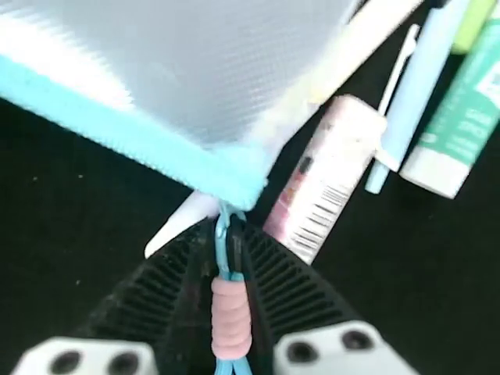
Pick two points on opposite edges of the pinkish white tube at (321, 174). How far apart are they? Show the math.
Real size ≈ 2.1 cm
Edge pixels: (297, 161), (352, 191)
Size in the image = √((352 − 297)² + (191 − 161)²) = 63 px
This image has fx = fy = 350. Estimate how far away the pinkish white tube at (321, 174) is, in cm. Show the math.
Distance from the camera = focal length × real size / size in the image = 350 × 2.1 / 63 = 11.7 cm
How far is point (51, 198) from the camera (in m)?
0.122
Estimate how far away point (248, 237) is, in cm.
11.9
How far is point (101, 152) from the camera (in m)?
0.121
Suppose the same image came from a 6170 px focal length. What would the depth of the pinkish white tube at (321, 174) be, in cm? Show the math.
Distance from the camera = focal length × real size / size in the image = 6170 × 2.1 / 63 = 205.7 cm
